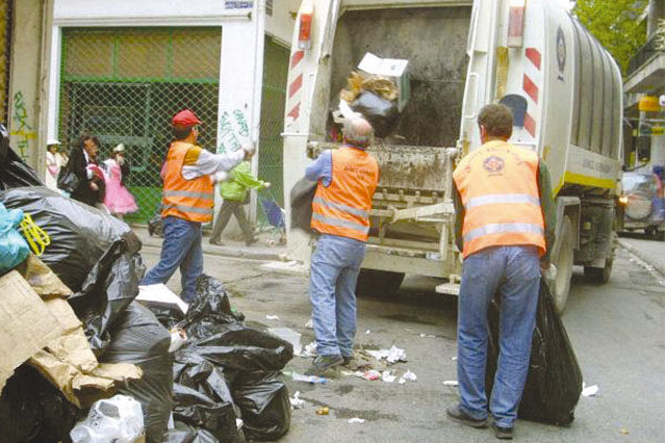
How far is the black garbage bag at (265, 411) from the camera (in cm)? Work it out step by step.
Edges: (261, 372), (261, 442)
True size ~ 32.7 cm
Apparent size = 442 - 372 = 70 px
Focal length ~ 820 px
Distance = focal length * true size / apparent size = 820 * 32.7 / 70 = 383.1 cm
